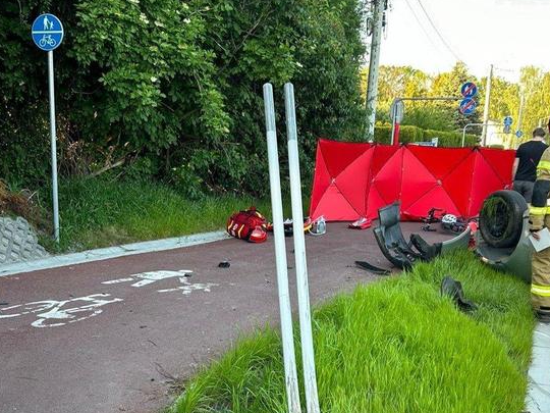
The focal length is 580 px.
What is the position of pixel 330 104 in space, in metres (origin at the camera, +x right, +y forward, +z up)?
(1.37, 14.16, 2.51)

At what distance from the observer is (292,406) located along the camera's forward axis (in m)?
2.84

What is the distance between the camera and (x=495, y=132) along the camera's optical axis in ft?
210

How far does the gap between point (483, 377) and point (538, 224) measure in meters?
2.33

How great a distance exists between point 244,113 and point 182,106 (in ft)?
6.35

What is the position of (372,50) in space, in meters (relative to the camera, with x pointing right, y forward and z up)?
(3.04, 17.88, 4.86)

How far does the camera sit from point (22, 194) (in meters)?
8.63

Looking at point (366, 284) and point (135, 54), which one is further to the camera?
point (135, 54)

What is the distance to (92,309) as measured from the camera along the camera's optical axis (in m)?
5.52

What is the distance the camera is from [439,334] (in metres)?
4.11

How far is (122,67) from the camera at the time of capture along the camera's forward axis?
843cm

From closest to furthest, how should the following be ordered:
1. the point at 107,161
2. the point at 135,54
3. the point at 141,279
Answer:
the point at 141,279 → the point at 135,54 → the point at 107,161

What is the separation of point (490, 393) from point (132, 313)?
330 cm

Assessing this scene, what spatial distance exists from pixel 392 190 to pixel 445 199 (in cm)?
120

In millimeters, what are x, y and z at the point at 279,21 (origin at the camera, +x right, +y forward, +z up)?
(85, 10610, 3407)

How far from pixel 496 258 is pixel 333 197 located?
5.52 meters

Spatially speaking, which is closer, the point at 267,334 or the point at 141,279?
the point at 267,334

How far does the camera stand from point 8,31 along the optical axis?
326 inches

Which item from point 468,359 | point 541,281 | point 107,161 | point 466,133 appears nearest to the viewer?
point 468,359

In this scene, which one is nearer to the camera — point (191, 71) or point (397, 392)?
point (397, 392)

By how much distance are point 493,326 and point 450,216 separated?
695 centimetres

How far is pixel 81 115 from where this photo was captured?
9.53 m

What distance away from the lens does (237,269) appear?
754 cm
